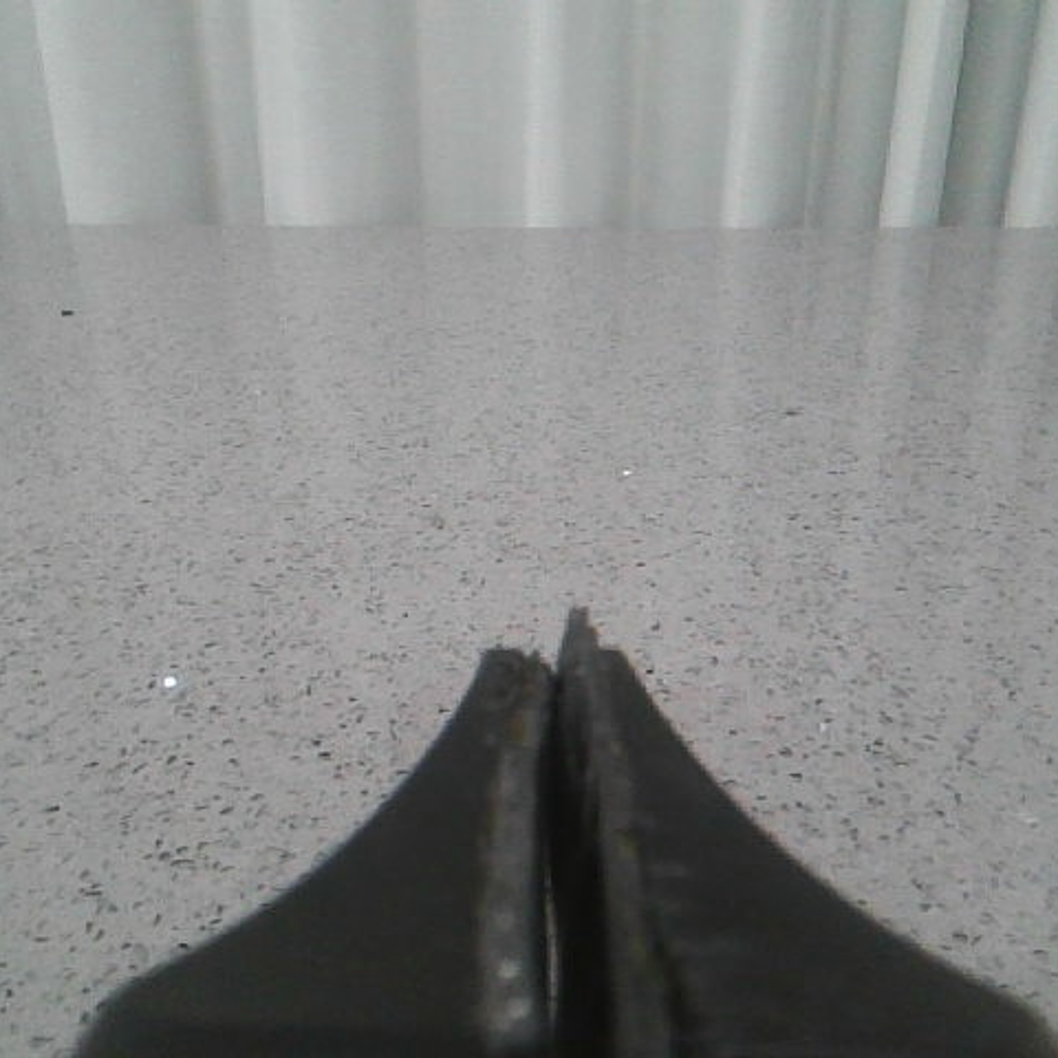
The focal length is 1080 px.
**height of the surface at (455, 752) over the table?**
around 9.1 centimetres

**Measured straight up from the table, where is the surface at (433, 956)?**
around 10.0 centimetres

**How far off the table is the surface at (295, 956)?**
around 10.1 centimetres

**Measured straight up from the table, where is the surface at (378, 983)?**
around 10.2 centimetres

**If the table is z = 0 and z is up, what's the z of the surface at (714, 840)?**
around 9.4 centimetres

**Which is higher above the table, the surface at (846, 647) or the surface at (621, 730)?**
the surface at (621, 730)

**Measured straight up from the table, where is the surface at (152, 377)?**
around 0.0 centimetres

